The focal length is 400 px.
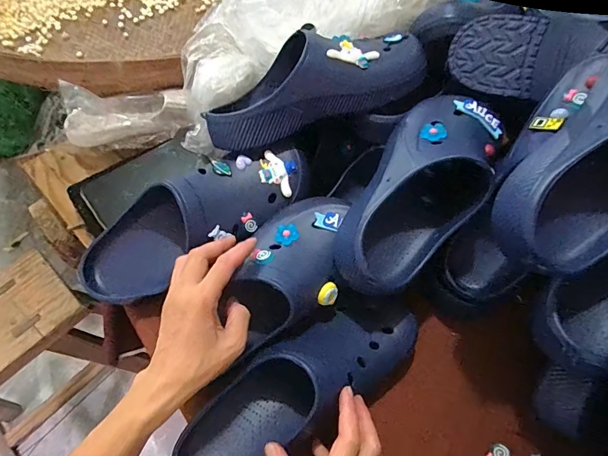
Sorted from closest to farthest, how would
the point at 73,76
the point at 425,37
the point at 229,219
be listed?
the point at 229,219 → the point at 425,37 → the point at 73,76

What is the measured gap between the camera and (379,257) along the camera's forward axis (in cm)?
41.0

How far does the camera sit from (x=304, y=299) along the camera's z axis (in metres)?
0.386

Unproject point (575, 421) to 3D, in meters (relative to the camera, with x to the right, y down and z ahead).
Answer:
(0.238, 0.169, 0.355)

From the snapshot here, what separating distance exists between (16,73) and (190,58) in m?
0.275

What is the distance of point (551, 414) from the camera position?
1.208 feet

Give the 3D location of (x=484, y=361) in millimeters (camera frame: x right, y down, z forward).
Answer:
(201, 149, 451)

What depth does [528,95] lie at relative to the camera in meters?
0.464

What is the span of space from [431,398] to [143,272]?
36.0 centimetres

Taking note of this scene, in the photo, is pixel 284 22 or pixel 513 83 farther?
pixel 284 22

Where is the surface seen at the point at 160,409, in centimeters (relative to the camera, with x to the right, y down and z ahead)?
(-11.6, 14.6, 32.7)

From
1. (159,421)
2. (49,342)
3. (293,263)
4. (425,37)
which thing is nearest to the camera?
(159,421)

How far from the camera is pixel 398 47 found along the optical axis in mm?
500

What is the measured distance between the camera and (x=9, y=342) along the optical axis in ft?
2.068

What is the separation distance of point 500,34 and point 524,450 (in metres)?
0.451

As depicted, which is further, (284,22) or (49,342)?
(49,342)

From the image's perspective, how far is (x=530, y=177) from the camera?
1.034 feet

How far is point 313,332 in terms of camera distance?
405 millimetres

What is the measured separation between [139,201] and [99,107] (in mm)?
152

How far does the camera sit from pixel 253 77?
1.681 feet

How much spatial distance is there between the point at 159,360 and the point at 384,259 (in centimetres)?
22.9

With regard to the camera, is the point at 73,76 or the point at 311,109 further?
the point at 73,76

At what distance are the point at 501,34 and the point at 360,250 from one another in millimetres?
316
